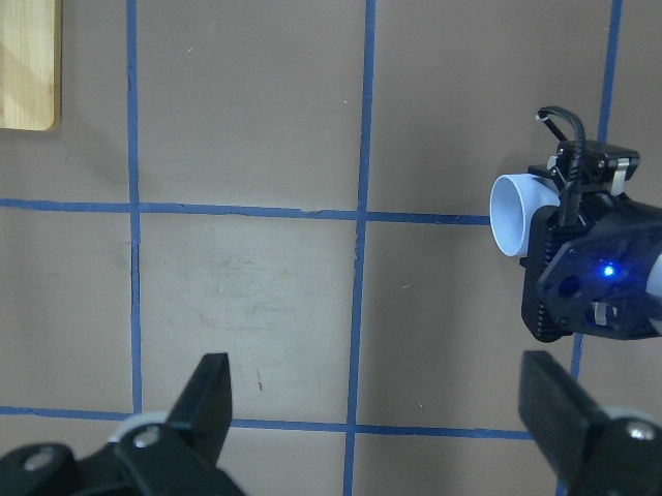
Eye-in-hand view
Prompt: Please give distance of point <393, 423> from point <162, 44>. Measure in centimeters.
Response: 46.9 centimeters

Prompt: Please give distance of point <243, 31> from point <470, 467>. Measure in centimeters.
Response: 52.8 centimeters

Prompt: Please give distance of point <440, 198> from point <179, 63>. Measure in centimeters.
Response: 30.0 centimeters

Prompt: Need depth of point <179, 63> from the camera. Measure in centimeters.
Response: 49.0 centimeters

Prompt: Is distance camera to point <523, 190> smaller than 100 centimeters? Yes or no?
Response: yes

